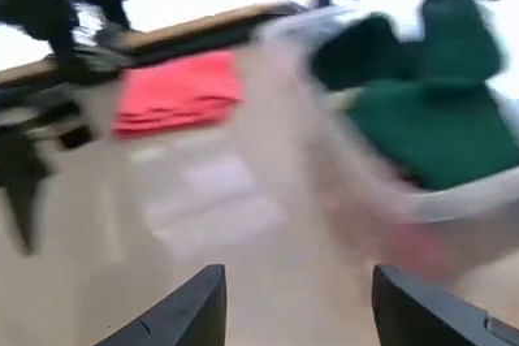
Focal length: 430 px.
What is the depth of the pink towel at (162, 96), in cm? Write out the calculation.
True size: about 16.5 cm
Edge pixels: (117, 106), (238, 82)
Apparent size = sqrt((238 - 117)^2 + (106 - 82)^2) = 123 px
Depth = focal length * true size / apparent size = 430 * 16.5 / 123 = 57.7 cm
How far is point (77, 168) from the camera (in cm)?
51.4
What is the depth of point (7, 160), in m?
0.275
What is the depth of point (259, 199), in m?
0.438
